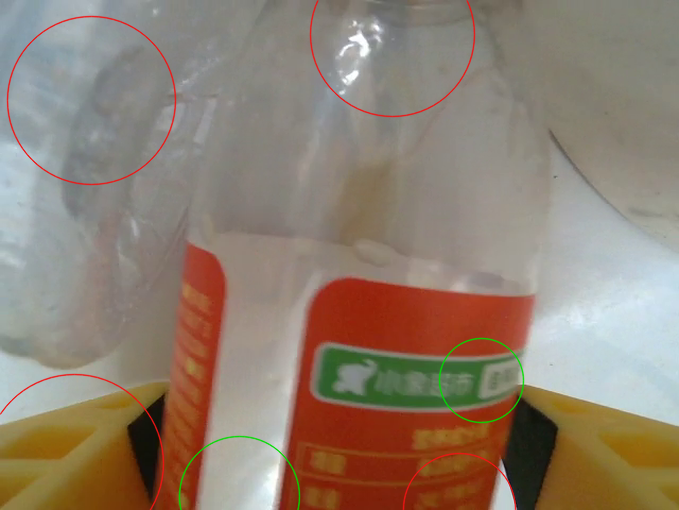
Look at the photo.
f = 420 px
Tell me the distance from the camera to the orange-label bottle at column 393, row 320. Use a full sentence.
Along the camera's viewing axis, the orange-label bottle at column 393, row 320 is 5.4 cm out.

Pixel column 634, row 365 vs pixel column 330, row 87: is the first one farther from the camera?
yes

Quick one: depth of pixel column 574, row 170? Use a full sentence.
Pixel column 574, row 170 has a depth from the camera of 10.5 cm.

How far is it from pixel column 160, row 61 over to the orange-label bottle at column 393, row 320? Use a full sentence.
The actual distance between pixel column 160, row 61 and the orange-label bottle at column 393, row 320 is close to 7.6 cm.

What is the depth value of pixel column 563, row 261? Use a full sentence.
Looking through the camera, pixel column 563, row 261 is about 11.0 cm away.

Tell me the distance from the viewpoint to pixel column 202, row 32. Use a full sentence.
In camera coordinates, pixel column 202, row 32 has a depth of 8.9 cm.

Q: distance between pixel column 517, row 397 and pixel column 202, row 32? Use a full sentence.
Pixel column 202, row 32 lies at a distance from pixel column 517, row 397 of about 10.0 cm.

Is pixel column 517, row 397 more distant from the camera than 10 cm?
no

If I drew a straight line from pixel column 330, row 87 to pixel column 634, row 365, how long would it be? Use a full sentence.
The real-world distance between pixel column 330, row 87 and pixel column 634, row 365 is approximately 11.5 cm.

